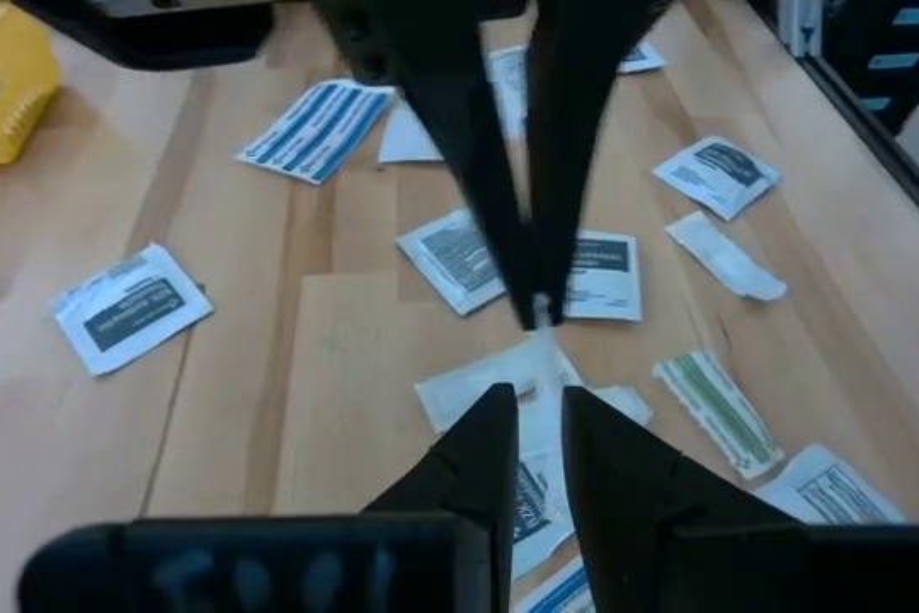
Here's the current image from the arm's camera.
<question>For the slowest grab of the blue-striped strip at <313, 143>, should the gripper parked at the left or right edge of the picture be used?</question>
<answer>Right</answer>
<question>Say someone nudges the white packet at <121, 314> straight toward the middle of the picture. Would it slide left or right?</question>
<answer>Right</answer>
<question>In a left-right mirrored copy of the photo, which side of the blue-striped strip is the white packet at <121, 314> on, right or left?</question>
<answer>Right</answer>
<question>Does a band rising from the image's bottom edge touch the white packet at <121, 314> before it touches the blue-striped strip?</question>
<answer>Yes</answer>
